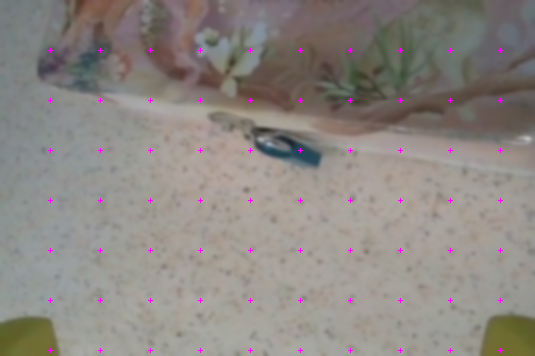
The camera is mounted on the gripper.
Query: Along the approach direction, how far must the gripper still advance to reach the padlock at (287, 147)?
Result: Moving straight along its axis, the tool tip reaches the level of the padlock at (287, 147) after 17 centimeters.
